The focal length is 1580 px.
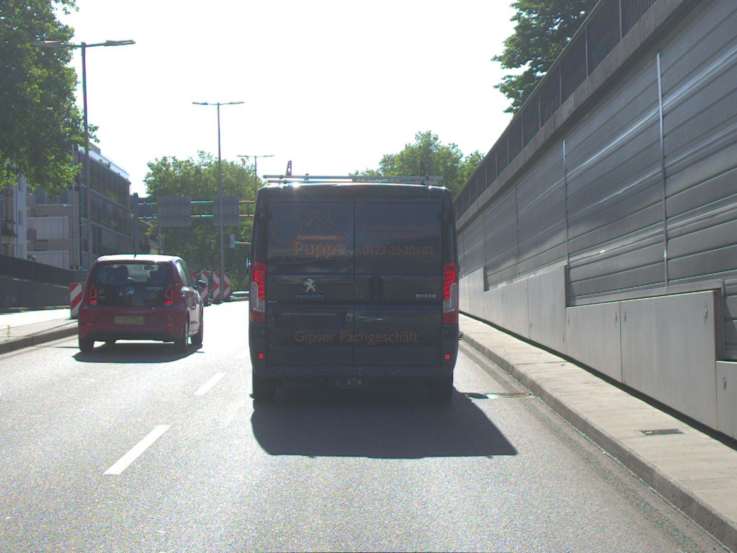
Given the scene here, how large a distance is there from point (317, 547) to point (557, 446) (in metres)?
4.63

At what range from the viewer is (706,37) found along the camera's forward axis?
1178cm

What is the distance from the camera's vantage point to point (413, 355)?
48.2 feet

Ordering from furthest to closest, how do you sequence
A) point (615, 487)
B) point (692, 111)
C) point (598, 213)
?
point (598, 213) → point (692, 111) → point (615, 487)

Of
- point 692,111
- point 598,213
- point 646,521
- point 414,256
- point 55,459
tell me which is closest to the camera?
point 646,521

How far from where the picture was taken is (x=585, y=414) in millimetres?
13727

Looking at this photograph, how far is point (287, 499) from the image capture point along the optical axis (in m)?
9.73

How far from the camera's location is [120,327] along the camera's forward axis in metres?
22.7

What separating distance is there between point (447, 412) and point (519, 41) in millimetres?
55352

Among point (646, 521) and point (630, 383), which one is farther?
point (630, 383)

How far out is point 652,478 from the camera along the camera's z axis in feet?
34.2

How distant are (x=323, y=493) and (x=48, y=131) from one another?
69.8m

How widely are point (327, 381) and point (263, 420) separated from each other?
2.27 ft

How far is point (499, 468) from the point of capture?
36.7 ft

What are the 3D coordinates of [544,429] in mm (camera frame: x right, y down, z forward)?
(1522, 1317, 13670)

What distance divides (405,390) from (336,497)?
18.2ft

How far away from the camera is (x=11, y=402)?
51.3ft

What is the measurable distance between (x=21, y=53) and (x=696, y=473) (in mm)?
61375

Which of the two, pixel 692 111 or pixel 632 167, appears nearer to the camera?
pixel 692 111

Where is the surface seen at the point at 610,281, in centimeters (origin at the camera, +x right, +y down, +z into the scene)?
(260, 6, 1696)

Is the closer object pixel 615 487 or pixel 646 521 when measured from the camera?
pixel 646 521

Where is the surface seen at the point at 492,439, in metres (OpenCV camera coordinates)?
(1.02, 1.34, 13.03)

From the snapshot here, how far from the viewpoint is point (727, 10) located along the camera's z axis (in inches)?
435
